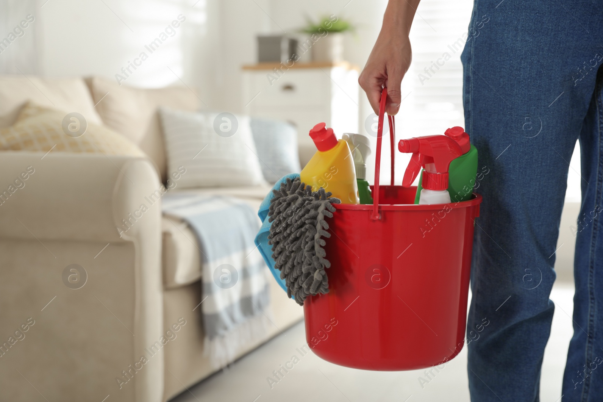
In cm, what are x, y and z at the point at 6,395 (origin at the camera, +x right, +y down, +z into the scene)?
(-66, 43, 117)

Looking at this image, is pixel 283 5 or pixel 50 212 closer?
pixel 50 212

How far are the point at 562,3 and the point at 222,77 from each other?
2.76 m

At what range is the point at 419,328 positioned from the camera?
0.64 metres

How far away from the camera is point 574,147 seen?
0.70 meters

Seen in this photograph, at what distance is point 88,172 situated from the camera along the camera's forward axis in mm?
1029

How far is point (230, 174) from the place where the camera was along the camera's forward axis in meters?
1.86

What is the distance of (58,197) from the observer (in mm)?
1040

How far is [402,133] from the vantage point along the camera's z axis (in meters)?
2.95

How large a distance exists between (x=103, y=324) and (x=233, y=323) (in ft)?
1.12

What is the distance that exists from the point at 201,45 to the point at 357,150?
2.43m

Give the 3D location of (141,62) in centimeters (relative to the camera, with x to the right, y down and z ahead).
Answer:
(-75, -65, 247)

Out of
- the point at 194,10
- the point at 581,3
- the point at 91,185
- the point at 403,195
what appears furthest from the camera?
the point at 194,10

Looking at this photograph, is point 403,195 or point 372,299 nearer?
point 372,299

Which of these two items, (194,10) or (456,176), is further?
(194,10)

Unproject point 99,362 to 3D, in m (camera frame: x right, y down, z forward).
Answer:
(-0.43, 0.34, 1.12)

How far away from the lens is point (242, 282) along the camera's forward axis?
1.37 meters

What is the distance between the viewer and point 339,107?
9.28ft

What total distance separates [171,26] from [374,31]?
111cm

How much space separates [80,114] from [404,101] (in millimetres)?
1848

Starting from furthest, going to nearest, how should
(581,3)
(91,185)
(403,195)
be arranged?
(91,185), (403,195), (581,3)

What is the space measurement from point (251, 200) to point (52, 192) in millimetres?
647

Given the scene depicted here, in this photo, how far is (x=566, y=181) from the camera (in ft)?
2.34
